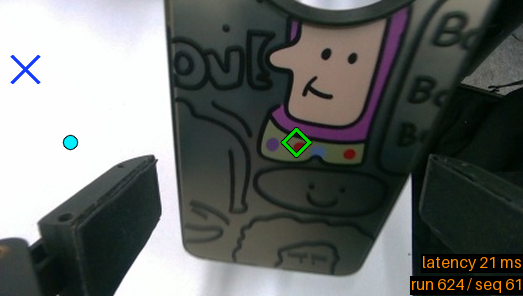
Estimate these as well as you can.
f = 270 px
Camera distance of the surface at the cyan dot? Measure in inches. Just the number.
6.8
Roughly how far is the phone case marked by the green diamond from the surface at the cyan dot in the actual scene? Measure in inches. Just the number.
6.4
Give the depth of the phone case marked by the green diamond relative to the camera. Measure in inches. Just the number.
3.3
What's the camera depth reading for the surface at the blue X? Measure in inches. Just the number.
7.4
